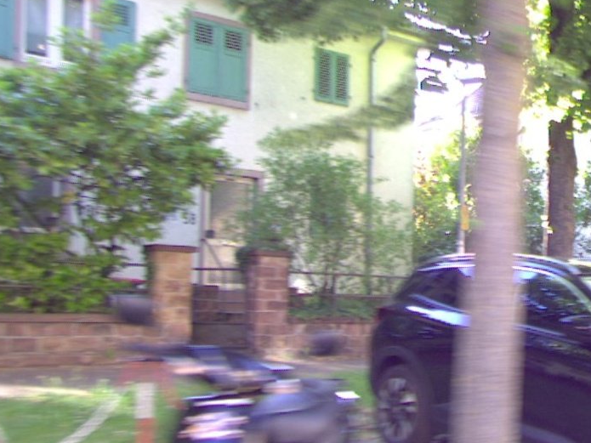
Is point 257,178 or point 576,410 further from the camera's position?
point 257,178

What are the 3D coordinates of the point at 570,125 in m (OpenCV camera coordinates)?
(3.78, -1.32, 11.36)

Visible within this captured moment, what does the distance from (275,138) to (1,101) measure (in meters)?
7.20

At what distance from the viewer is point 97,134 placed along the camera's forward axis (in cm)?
1062

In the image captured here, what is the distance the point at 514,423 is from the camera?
560 centimetres

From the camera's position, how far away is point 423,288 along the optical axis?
6851 millimetres

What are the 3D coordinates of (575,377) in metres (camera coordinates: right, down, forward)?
(1.73, 0.93, 5.00)

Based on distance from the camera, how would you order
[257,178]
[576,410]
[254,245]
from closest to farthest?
1. [576,410]
2. [254,245]
3. [257,178]

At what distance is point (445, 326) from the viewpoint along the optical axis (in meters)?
6.37

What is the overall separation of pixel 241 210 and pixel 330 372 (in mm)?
10226

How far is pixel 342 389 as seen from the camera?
3.94 meters

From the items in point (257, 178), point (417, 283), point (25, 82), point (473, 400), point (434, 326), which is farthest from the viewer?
point (257, 178)

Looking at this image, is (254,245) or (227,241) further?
(227,241)

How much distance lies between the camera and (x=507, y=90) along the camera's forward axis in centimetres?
287

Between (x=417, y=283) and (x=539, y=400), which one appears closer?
(x=539, y=400)

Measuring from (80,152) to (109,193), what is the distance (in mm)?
598

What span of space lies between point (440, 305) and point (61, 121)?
606cm

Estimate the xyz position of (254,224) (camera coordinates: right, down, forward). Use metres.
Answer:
(-0.56, 0.05, 13.35)

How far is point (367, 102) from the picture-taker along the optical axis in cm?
445

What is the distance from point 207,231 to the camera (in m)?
16.9

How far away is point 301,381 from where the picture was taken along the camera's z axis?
3185mm

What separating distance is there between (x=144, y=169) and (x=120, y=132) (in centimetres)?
87

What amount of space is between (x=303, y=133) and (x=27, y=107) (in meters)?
7.12
